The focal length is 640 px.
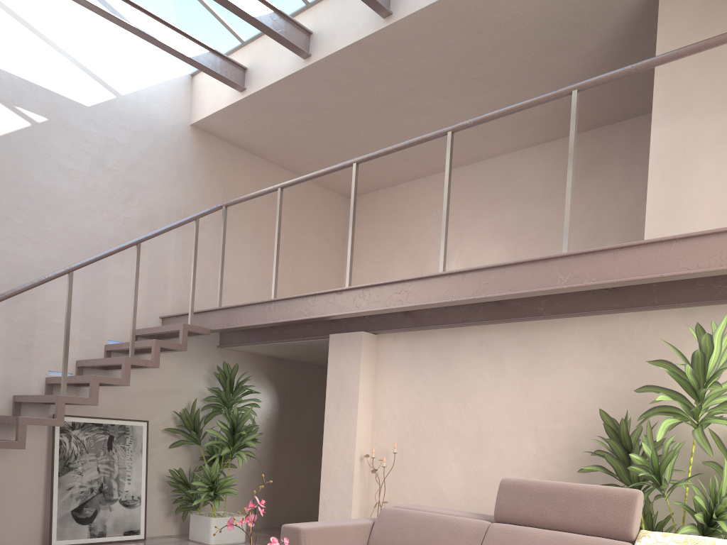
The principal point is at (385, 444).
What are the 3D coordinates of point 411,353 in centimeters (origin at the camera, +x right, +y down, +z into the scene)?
(21, -75, 528)

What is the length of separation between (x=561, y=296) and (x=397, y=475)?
75.5 inches

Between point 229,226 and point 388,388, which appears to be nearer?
point 388,388

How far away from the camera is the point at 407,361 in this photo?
17.4 ft

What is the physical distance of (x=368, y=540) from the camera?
13.3ft

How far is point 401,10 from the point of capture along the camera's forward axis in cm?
479

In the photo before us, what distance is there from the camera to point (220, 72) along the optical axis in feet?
19.2

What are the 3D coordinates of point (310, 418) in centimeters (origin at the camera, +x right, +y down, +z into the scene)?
(-94, -33, 811)

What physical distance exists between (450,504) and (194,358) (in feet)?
11.2

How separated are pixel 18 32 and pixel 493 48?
397 centimetres

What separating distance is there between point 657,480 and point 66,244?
210 inches

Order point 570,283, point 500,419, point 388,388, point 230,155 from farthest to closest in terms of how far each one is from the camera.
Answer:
1. point 230,155
2. point 388,388
3. point 500,419
4. point 570,283

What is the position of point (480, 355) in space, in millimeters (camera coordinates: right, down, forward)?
(720, -671, 4839)

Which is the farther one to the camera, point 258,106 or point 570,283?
point 258,106

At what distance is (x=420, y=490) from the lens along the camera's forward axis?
516cm

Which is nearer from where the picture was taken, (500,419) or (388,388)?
(500,419)

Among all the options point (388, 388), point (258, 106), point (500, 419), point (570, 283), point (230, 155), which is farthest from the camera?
point (230, 155)

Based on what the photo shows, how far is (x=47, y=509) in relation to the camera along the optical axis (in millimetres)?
5776

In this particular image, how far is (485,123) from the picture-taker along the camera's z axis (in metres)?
6.26

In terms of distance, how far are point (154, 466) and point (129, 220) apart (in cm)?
242

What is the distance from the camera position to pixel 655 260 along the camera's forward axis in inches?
131

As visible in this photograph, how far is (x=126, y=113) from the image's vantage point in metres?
6.14

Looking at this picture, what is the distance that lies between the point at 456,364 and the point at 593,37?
2.67 meters
